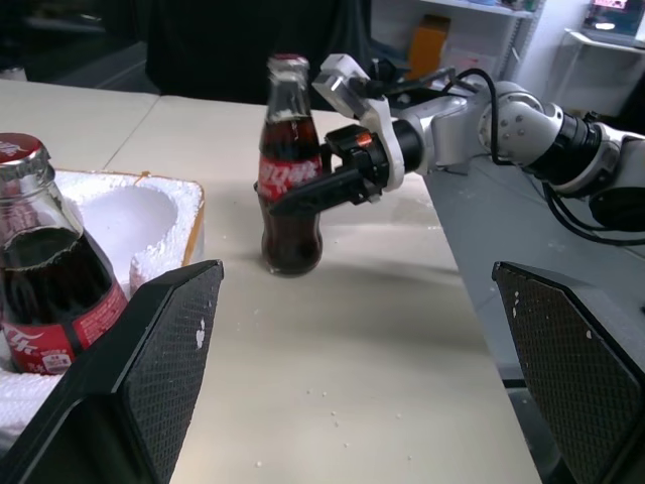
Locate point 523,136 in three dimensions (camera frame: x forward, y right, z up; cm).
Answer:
(32.3, 16.5, 8.7)

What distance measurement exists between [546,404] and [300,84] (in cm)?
26.4

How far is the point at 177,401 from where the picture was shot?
71mm

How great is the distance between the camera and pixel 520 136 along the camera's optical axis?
323mm

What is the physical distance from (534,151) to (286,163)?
206mm

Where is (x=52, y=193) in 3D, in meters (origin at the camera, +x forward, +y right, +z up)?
(0.162, -0.111, 0.021)

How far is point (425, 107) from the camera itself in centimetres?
33.4

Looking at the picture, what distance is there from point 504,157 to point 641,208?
11.0 centimetres

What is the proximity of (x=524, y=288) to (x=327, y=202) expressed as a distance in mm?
233

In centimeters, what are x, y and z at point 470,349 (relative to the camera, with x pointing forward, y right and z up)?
(32.4, 12.1, -8.7)

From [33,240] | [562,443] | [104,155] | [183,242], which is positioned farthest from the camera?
[104,155]

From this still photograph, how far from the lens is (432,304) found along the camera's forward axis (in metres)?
0.359

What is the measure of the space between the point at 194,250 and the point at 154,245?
0.086 ft

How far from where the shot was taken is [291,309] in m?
0.337

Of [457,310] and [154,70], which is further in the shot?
[154,70]

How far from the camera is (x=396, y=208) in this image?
47.7cm

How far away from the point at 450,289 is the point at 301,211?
0.167 metres

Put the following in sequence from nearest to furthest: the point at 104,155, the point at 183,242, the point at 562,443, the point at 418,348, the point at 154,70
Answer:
1. the point at 562,443
2. the point at 183,242
3. the point at 418,348
4. the point at 104,155
5. the point at 154,70

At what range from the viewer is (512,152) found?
333mm

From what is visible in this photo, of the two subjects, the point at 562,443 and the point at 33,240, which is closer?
the point at 562,443

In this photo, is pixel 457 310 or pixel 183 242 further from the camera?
pixel 457 310

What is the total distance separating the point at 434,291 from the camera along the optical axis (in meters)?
0.373

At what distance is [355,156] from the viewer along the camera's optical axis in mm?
308
